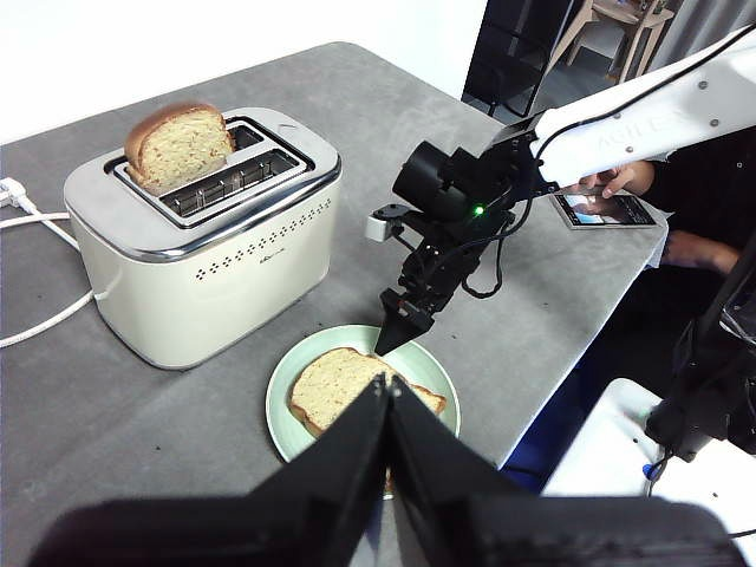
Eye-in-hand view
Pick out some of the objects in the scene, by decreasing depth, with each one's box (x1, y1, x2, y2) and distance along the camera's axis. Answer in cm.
bread slice: [289, 347, 447, 437]; 56.4 cm
green plate: [266, 325, 461, 462]; 52.7 cm
bread slice: [124, 102, 234, 196]; 49.8 cm
white toaster: [64, 107, 341, 369]; 45.2 cm

